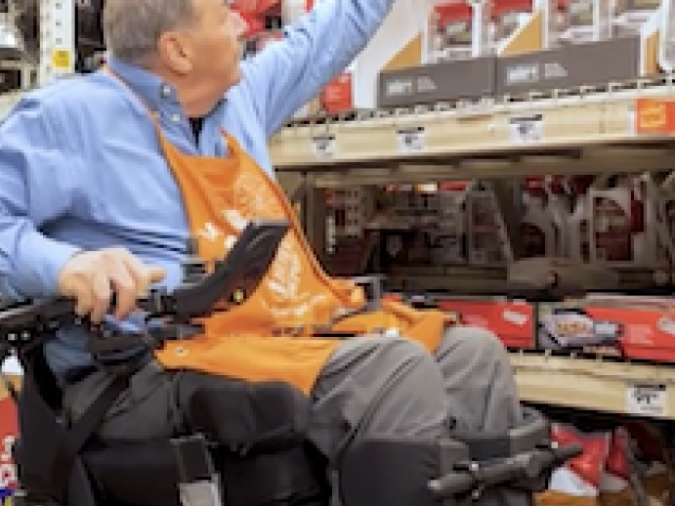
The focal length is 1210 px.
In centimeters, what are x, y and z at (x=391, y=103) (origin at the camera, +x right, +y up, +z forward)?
(9, 26, 210)

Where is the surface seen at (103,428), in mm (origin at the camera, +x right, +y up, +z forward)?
(-294, -220, 1495)

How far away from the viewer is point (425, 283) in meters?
2.60

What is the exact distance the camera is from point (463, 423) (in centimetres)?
154

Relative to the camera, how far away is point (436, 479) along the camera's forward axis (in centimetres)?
133

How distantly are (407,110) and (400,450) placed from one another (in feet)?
2.81

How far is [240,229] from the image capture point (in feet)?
5.77

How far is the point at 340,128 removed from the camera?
85.1 inches

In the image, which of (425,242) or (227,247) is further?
(425,242)

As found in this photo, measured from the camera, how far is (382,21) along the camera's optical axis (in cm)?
215

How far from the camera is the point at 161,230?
1713 millimetres

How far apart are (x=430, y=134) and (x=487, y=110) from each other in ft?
0.43

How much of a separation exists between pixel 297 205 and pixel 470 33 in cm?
88

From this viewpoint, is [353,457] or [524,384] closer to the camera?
[353,457]

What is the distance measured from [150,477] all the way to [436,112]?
84 cm

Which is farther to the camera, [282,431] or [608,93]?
[608,93]

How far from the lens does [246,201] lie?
1763 mm

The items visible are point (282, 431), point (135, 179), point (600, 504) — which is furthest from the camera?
point (600, 504)

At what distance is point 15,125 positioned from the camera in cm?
166

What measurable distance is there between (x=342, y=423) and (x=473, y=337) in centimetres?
29

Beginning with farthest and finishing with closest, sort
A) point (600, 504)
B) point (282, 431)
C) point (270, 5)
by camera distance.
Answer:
point (270, 5) → point (600, 504) → point (282, 431)

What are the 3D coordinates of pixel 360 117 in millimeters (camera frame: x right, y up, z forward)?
(41, 240, 2147)

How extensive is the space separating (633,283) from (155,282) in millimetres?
1182
